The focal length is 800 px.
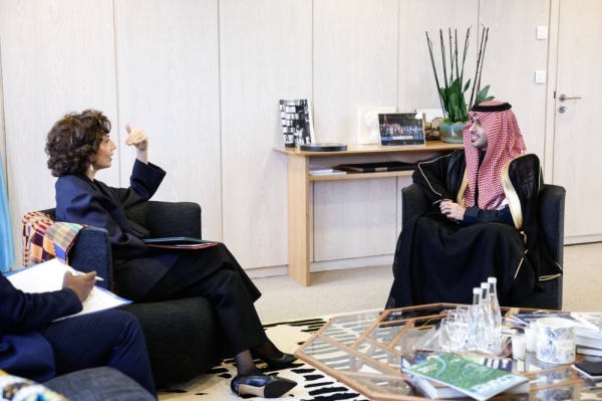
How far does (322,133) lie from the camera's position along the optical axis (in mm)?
5301

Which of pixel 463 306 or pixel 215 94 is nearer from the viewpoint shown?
pixel 463 306

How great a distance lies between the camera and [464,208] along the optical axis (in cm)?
408

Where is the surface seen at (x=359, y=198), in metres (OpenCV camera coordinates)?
(0.41, -0.01, 5.49)

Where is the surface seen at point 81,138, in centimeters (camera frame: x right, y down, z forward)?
(-92, -26, 332)

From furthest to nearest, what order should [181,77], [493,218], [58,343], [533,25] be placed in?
1. [533,25]
2. [181,77]
3. [493,218]
4. [58,343]

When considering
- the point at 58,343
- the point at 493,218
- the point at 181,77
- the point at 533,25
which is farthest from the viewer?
the point at 533,25

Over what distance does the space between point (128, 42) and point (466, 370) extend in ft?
10.6

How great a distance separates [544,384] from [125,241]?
181cm

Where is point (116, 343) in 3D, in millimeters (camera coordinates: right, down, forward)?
(-600, 465, 2594)

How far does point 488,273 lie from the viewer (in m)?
3.78

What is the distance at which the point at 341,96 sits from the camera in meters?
5.32

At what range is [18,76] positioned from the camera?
4.49 m

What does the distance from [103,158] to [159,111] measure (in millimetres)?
1475

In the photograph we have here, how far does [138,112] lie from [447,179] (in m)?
1.88

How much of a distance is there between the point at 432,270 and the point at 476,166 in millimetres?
607

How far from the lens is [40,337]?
2455 mm

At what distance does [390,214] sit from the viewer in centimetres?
561

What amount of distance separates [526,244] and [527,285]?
208mm

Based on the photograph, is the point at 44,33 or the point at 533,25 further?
the point at 533,25

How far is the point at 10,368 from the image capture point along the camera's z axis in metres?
2.34

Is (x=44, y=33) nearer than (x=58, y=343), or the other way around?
(x=58, y=343)

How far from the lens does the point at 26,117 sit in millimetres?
4543
